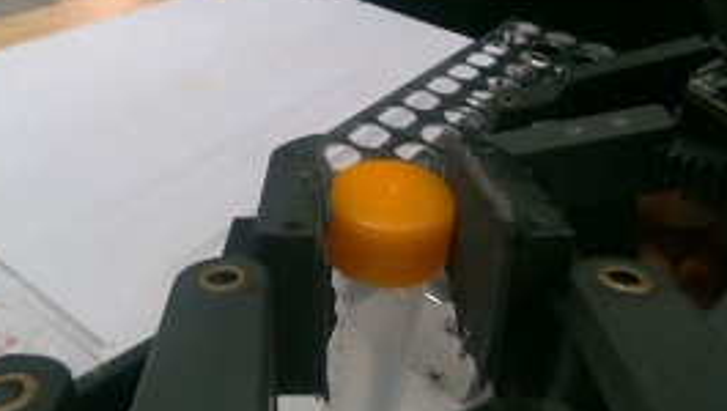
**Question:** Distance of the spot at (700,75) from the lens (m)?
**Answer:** 0.145 m

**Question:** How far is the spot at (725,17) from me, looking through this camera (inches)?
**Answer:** 5.2 in

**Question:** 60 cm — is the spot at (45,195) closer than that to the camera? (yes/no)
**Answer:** yes

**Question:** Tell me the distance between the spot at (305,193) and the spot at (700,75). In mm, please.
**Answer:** 109 mm

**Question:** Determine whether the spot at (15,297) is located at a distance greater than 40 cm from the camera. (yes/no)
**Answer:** no

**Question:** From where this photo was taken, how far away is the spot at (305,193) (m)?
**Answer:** 0.088 m

